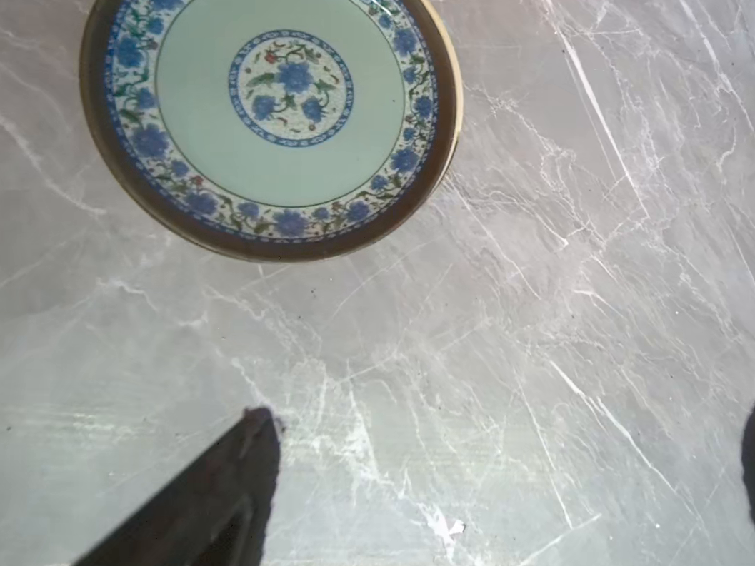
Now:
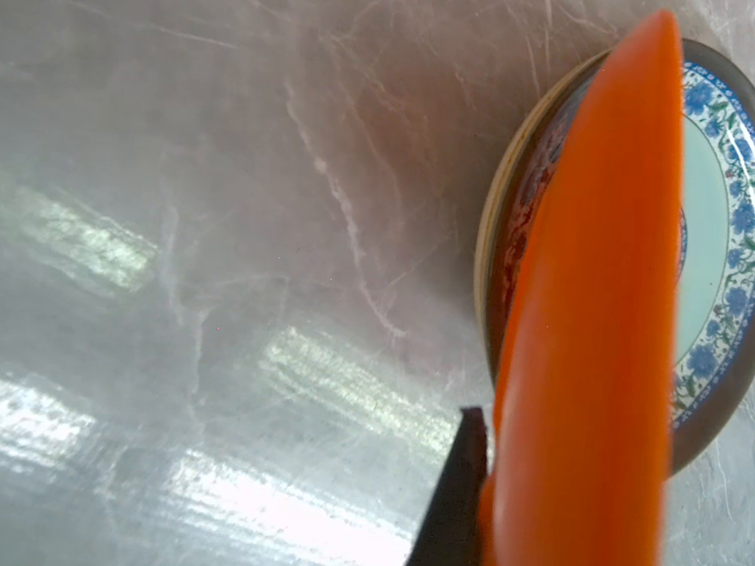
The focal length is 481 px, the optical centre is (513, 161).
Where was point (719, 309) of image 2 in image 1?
[410, 118]
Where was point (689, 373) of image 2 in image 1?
[394, 172]
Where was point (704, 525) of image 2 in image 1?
[511, 310]
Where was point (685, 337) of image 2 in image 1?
[381, 147]
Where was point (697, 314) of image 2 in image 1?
[388, 127]
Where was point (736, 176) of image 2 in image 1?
[380, 12]
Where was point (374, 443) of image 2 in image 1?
[108, 300]
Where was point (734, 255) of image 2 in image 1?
[409, 73]
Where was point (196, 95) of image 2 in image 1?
out of view
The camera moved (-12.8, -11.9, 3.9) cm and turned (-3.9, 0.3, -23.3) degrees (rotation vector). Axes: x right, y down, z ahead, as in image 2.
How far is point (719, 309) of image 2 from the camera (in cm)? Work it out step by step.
Same point in image 1: (410, 118)
Lens distortion: small, but non-square pixels can throw off triangulation
Depth ≈ 20.8 cm
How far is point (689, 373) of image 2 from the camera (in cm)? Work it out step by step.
Same point in image 1: (394, 172)
Lens distortion: small, but non-square pixels can throw off triangulation
Depth ≈ 20.0 cm
